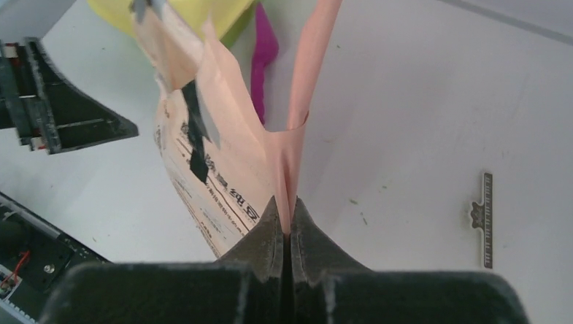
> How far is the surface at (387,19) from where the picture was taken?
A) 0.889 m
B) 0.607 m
B)
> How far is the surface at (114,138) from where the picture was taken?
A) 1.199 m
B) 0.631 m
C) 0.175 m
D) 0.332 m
D)
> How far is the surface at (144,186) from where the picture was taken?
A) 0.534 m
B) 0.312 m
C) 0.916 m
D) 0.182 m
A)
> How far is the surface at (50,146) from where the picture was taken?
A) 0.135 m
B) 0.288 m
B)
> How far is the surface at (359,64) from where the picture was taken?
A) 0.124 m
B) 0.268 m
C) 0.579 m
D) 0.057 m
C)
